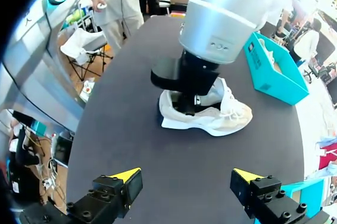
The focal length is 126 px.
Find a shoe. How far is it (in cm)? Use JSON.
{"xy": [226, 119], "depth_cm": 32.4}
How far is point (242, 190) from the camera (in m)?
0.083
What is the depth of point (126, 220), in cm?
24.4
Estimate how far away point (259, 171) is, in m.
0.353
